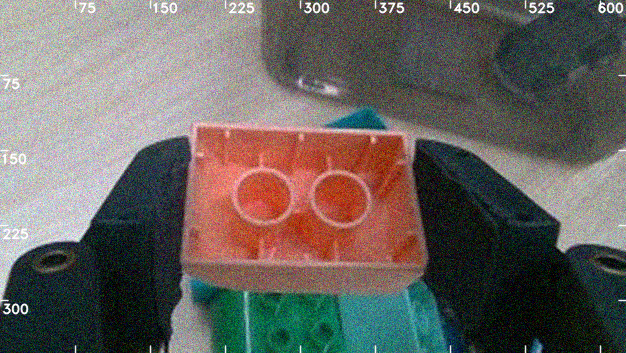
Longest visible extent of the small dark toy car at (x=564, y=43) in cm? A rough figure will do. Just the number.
5

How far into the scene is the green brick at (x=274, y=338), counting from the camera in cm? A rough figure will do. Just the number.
18

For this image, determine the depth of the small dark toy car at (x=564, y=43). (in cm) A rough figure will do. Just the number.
20

